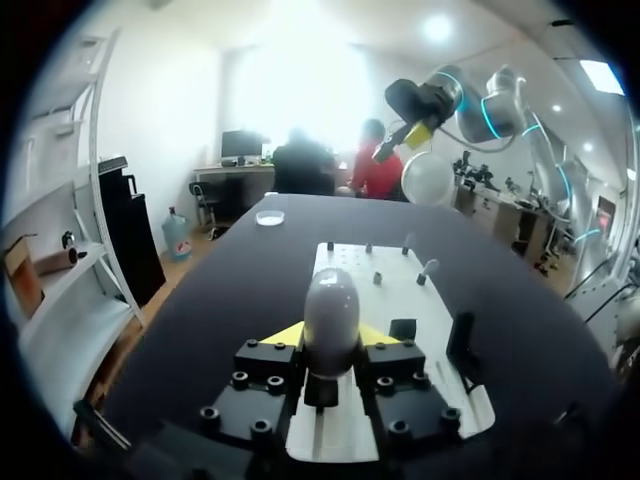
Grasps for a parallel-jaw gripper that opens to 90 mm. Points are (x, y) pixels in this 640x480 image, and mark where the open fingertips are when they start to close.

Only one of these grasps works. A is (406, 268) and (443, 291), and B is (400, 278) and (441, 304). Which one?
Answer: A

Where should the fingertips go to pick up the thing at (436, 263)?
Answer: [[413, 278], [438, 279]]

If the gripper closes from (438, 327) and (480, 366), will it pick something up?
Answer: Yes

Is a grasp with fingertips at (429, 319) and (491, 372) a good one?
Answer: Yes

